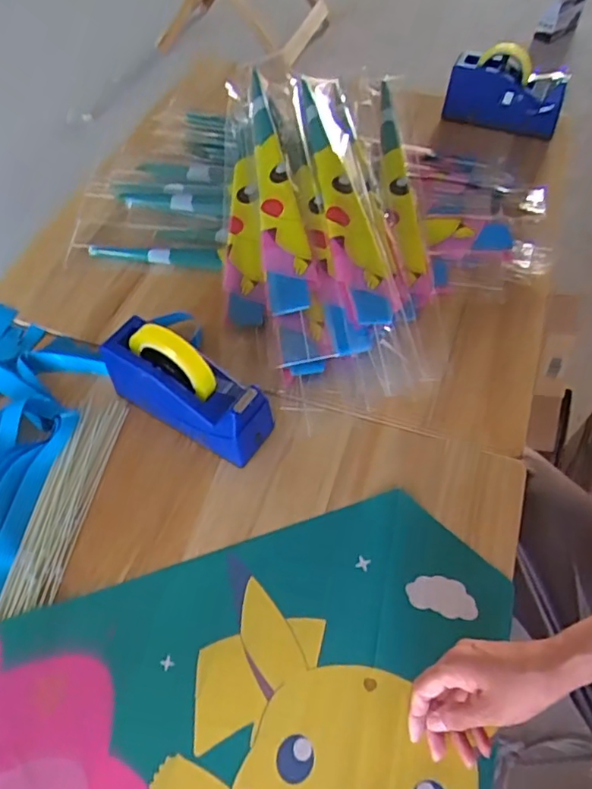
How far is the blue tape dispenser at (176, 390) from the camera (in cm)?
67.9
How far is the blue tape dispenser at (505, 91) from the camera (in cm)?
102.9
